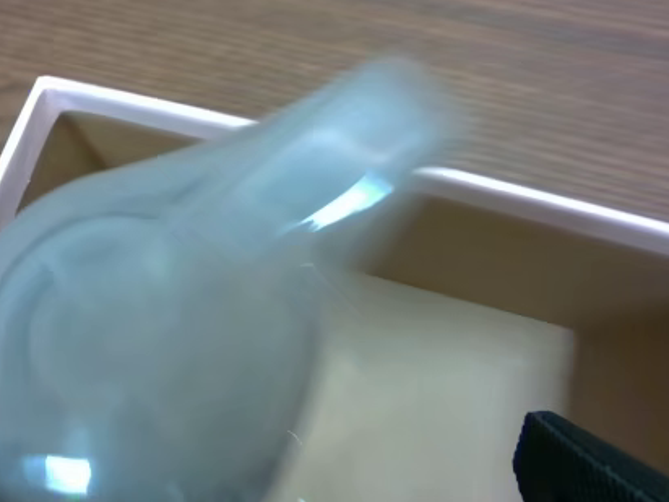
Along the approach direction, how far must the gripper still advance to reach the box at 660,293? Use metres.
around 0.054 m

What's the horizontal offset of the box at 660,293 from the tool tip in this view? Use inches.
4.3 in to the right

